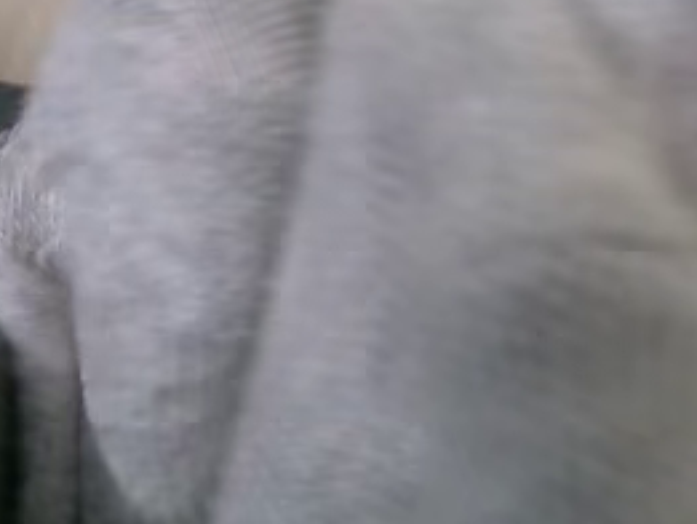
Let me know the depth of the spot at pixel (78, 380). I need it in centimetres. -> Roughly 7.6 cm.
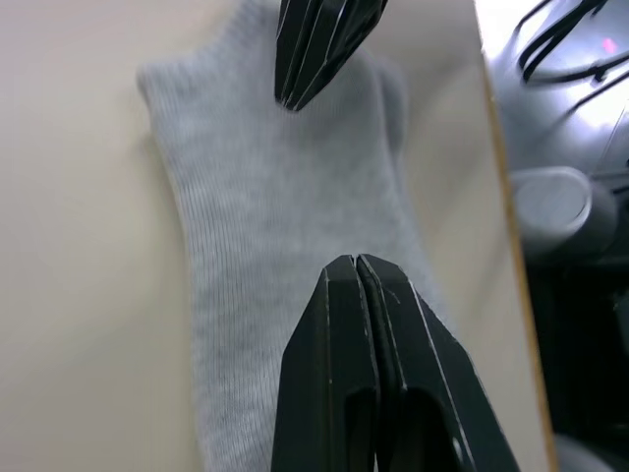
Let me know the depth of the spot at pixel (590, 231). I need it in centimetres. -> Roughly 32.8 cm.
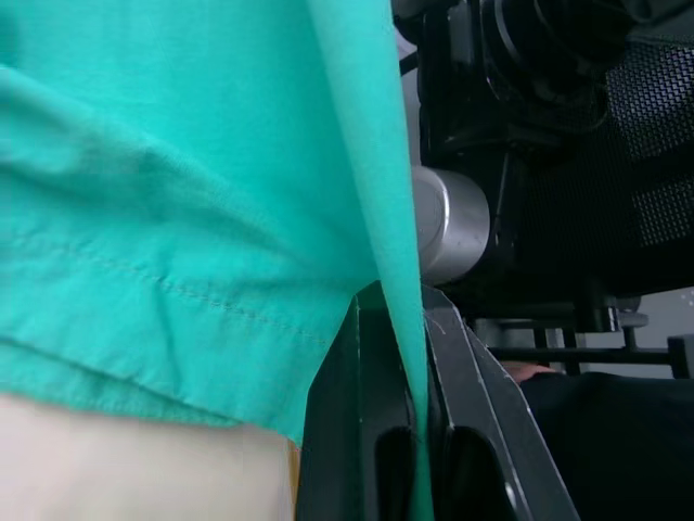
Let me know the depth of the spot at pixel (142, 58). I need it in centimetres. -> Roughly 9.8 cm.
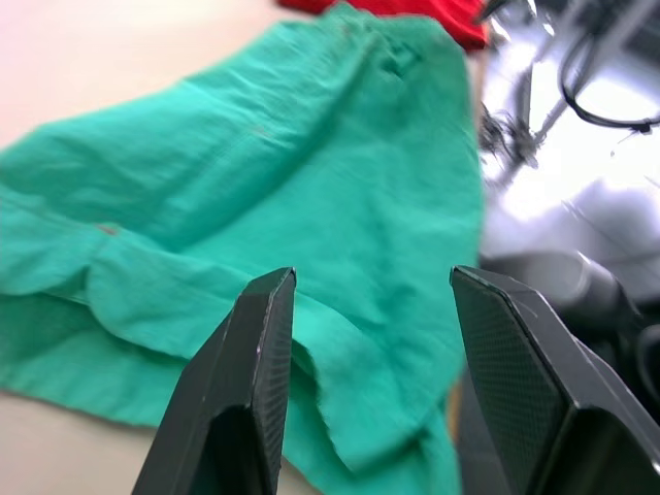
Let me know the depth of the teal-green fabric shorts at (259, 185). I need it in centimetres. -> Roughly 24.6 cm.
